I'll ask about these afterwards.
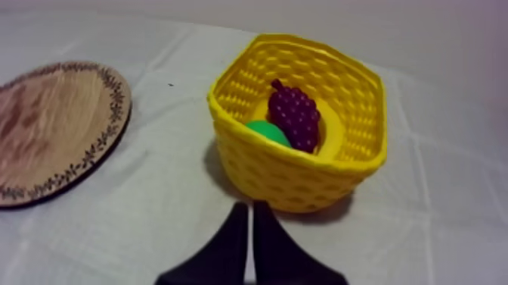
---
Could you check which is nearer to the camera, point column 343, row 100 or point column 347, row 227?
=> Point column 347, row 227.
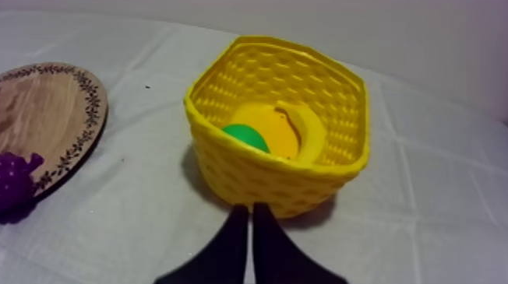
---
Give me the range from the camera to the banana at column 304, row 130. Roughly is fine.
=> 0.39 m.
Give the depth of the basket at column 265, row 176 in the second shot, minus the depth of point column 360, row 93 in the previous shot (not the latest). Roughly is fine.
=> -0.14 m.
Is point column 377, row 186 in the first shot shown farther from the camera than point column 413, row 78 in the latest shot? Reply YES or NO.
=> NO.
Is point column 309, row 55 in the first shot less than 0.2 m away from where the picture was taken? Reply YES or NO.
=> NO.
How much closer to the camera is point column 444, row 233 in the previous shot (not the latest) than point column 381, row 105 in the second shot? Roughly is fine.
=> 0.21 m.
